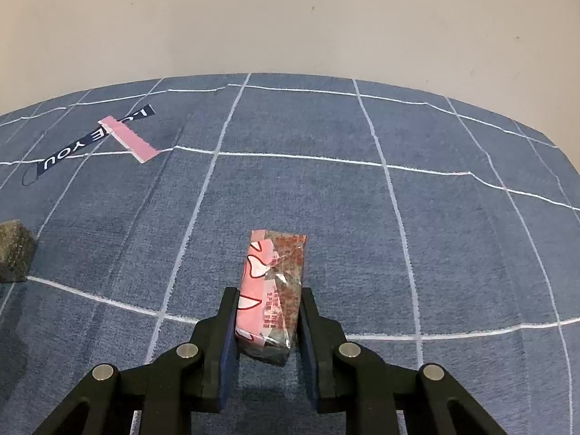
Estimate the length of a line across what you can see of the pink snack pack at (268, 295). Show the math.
Physical size ~ 2.2 cm
Edge pixels: (239, 292), (299, 300)
Size in pixels = sqrt((299 - 239)**2 + (300 - 292)**2) = 61 px
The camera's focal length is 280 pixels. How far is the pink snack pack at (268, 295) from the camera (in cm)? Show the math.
Depth = focal length * physical size / size in pixels = 280 * 2.2 / 61 = 10.1 cm
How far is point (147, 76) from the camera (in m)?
0.331
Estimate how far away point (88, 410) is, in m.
0.049
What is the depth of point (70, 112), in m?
0.293
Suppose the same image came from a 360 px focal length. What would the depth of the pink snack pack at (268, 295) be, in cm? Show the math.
Depth = focal length * physical size / size in pixels = 360 * 2.2 / 61 = 13.0 cm
